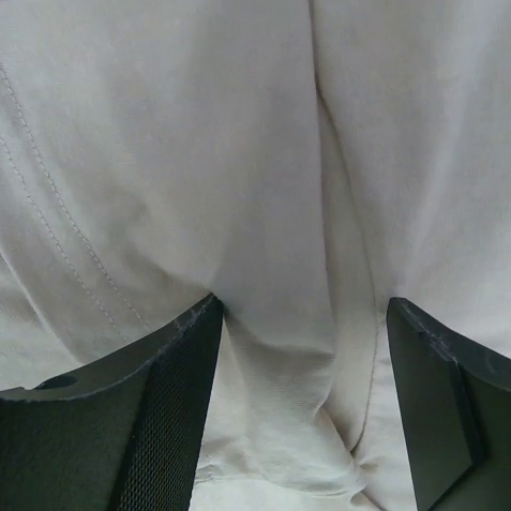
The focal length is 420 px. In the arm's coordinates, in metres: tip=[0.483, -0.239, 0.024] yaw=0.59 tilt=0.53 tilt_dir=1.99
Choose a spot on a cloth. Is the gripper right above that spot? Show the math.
Cloth: pixel (423, 158)
Spot straight below the gripper: (307, 305)
Offset right in the image ≈ 0.039 m
Offset up in the image ≈ 0.051 m
Image right, in the arm's axes = (cos(yaw), sin(yaw)) = (cos(0.59), sin(0.59)) = (0.831, 0.556)
Image up, in the arm's axes = (-sin(yaw), cos(yaw)) = (-0.556, 0.831)
Move = offset right * image right + offset up * image up = 0.039 * (0.831, 0.556) + 0.051 * (-0.556, 0.831) = (0.004, 0.064) m
Target = tip + move = (0.483, -0.239) + (0.004, 0.064) = (0.487, -0.175) m
Distance to move = sqrt(0.004^2 + 0.064^2) = 0.064 m
Lined up (within 0.02 m)? 0.064 >= 0.02, so no
